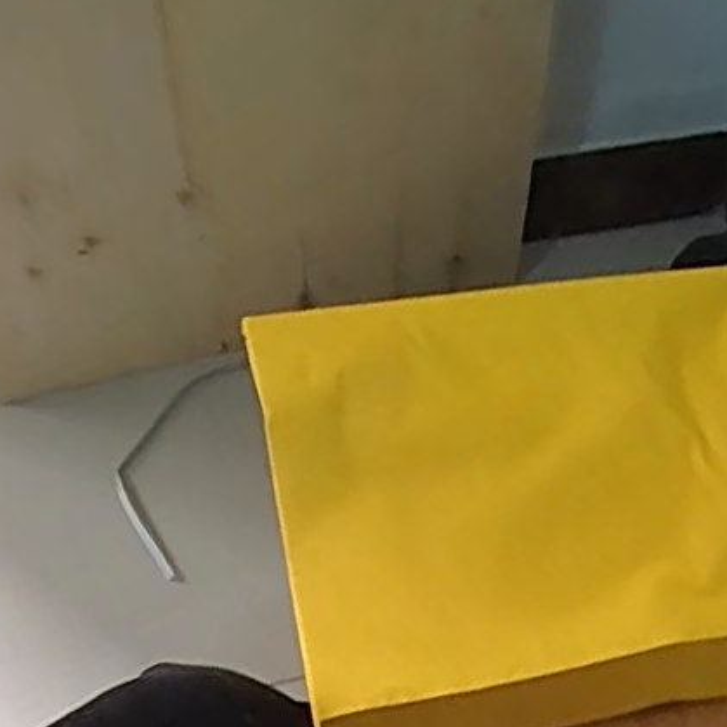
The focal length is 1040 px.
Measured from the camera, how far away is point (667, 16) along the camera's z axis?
1157mm

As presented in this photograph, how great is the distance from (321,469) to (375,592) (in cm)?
6.9

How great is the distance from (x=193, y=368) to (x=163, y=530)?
19.7cm

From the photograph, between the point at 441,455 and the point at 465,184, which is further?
the point at 465,184

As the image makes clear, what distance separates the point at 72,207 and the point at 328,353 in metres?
0.536

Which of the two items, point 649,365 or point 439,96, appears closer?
point 649,365

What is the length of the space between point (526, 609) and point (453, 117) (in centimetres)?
80.1

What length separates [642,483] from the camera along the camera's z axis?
473 millimetres

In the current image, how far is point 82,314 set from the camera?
3.524ft

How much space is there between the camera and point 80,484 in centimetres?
105.8

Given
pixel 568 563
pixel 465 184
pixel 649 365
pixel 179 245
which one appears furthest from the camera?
pixel 465 184

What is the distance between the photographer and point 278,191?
115.2cm

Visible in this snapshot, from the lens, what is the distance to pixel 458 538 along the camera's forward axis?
451 mm

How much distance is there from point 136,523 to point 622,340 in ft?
2.058

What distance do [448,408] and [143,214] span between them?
59.0cm

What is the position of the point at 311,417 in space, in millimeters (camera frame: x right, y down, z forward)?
(-25, 27, 497)

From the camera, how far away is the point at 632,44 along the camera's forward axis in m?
1.161

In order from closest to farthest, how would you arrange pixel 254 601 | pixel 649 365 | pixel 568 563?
pixel 568 563 → pixel 649 365 → pixel 254 601

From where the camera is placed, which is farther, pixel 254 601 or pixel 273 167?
pixel 273 167

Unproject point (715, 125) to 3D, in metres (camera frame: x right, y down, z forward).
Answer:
(0.406, -0.269, 1.231)

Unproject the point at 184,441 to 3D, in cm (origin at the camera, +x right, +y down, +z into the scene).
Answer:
(-18.1, 8.1, 105.6)

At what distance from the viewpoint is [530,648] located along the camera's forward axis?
16.41 inches

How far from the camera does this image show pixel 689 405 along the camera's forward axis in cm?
50.5
